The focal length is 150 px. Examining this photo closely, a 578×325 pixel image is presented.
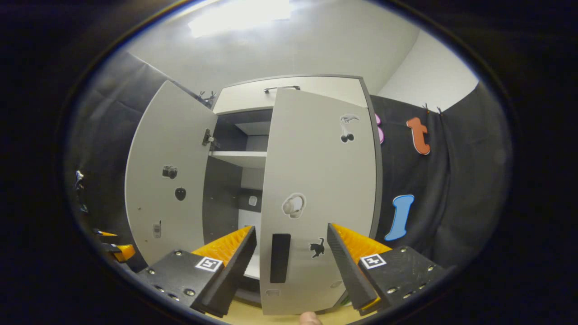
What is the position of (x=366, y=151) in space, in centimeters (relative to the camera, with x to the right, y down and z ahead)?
(18.2, -3.9, 30.9)

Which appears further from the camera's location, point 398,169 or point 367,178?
point 398,169

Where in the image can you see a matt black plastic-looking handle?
[280, 264]

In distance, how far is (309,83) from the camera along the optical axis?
39.6cm

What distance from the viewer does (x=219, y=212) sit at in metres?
0.493

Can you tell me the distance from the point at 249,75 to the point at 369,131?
5.847 ft

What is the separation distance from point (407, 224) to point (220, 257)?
951mm

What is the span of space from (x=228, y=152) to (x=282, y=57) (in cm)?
153.5

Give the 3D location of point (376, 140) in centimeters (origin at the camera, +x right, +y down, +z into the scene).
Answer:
(22.3, -7.4, 32.2)

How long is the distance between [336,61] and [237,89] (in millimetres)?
1464

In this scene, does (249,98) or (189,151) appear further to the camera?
(249,98)

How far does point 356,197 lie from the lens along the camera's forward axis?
289 mm

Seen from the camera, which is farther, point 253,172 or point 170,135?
point 253,172

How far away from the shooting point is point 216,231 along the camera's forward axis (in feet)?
1.497

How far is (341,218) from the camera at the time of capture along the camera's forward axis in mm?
276

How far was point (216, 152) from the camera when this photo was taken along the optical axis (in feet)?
1.420

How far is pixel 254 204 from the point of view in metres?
0.676

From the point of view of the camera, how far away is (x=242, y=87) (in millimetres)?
438
